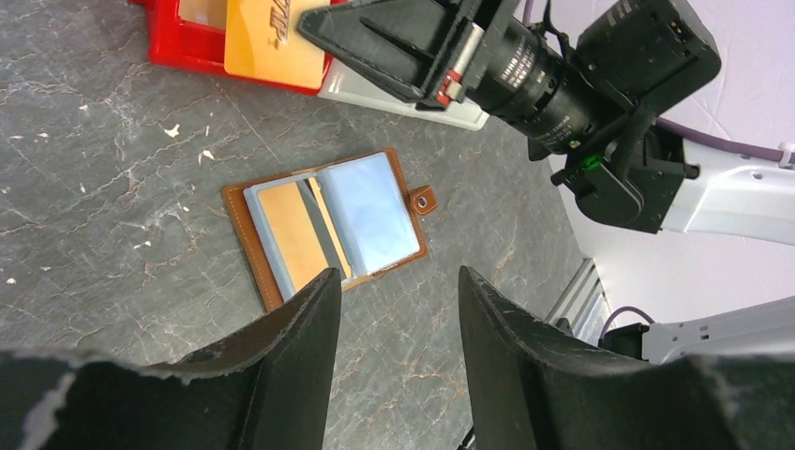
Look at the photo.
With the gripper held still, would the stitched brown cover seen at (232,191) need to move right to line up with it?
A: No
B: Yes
B: Yes

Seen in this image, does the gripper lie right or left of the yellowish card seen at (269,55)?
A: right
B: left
A: right

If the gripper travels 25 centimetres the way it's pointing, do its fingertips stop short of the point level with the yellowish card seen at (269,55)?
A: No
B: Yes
A: No

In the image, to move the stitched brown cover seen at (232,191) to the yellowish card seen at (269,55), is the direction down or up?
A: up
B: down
A: up

